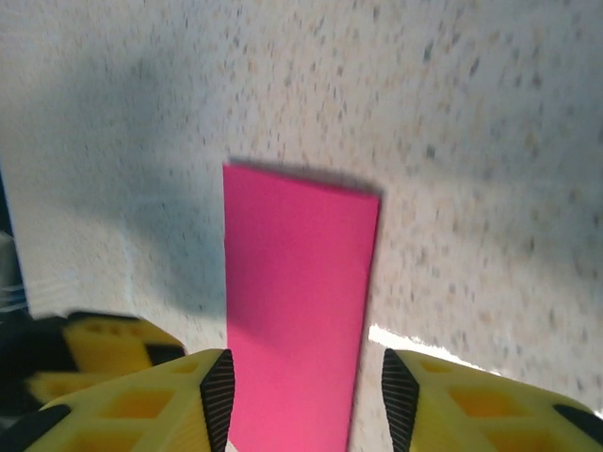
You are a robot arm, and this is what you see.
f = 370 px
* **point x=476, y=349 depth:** 127 millimetres.
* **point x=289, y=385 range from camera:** 193 millimetres.
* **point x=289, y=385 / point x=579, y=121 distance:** 167 millimetres.
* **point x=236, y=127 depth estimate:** 188 millimetres.
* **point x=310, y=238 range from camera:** 168 millimetres.
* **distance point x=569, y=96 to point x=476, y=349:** 83 millimetres.
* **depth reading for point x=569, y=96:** 97 millimetres.
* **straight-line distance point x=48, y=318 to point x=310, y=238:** 152 millimetres.
